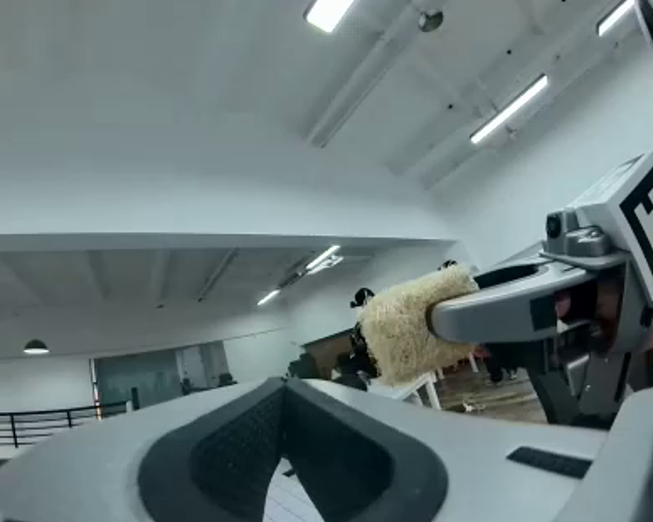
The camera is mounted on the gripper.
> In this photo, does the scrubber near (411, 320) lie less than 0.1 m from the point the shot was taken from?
no
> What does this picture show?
A gripper holds a rough, beige sponge-like block in a large white room with strip lights on the ceiling.
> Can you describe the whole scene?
The view is tilted upward in a spacious room with white walls, a high white ceiling and bright strip lights. On the right, a grey and black gripper device holds a fibrous, beige block, while a pale surface with black gripper parts fills the bottom of the view. In the background there are a dark railing on the left, a glass panel, and some people and furniture partly hidden behind the block.
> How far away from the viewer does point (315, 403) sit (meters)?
0.09 m
